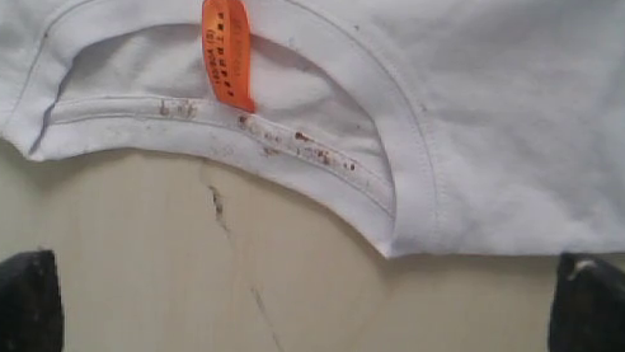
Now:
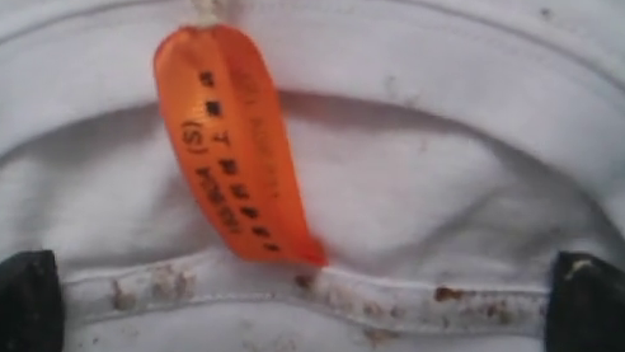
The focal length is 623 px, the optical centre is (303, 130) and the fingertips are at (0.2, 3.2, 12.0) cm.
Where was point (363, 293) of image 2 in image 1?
[266, 127]
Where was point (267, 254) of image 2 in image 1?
[228, 97]
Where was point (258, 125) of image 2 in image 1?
[238, 43]
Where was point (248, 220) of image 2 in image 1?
[223, 77]
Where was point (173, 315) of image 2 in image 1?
[183, 124]
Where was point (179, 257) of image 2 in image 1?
[192, 98]
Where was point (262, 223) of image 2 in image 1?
[228, 80]
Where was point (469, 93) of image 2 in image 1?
[321, 52]
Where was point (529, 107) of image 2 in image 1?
[343, 65]
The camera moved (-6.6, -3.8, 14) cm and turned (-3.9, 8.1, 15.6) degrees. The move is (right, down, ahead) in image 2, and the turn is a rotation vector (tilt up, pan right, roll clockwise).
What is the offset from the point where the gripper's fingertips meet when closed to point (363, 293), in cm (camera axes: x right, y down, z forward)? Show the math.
Match in image 1: (266, 127)
Lens distortion: small
With the camera's turn undone = (266, 127) rotated by (3.9, -8.1, -15.6) degrees = (172, 107)
Disparity in x = 172 - 363 = -191 px
Pixels from centre = 172 - 303 = -131 px
Depth = (focal length × move right - pixels from centre × move ahead) / disparity = (623 × (-6.6) - (-131) × 14) / (-191) = (-4111.8 - (-1834)) / (-191) = -2277.8 / (-191) = 11.9 cm
Right of the camera = (x - centre x) × depth / focal length = (363 - 303) × 11.9 / 623 = 1.1 cm
Down from the camera = (y - centre y) × depth / focal length = (293 - 130) × 11.9 / 623 = 3.1 cm
Offset = (right, down, depth) - fingertips = (1.1, 3.1, 11.9) - (0.2, 3.2, 12.0) = (0.9, -0.1, -0.1) cm
Between the fingers? yes
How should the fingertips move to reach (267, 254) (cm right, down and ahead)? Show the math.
Match in image 1: (228, 97)
Lens distortion: small
With the camera's turn undone = (228, 97) rotated by (3.9, -8.1, -15.6) degrees = (125, 88)
Disparity in y = 88 - 254 = -166 px
Pixels from centre = 88 - 130 = -42 px
Depth = (focal length × move down - pixels from centre × move ahead) / disparity = (623 × (-3.8) - (-42) × 14) / (-166) = (-2367.4 - (-588)) / (-166) = -1779.4 / (-166) = 10.7 cm
Right of the camera = (x - centre x) × depth / focal length = (267 - 303) × 10.7 / 623 = -0.6 cm
Down from the camera = (y - centre y) × depth / focal length = (254 - 130) × 10.7 / 623 = 2.1 cm
Offset = (right, down, depth) - fingertips = (-0.6, 2.1, 10.7) - (0.2, 3.2, 12.0) = (-0.8, -1.1, -1.3) cm
Between the fingers? maybe
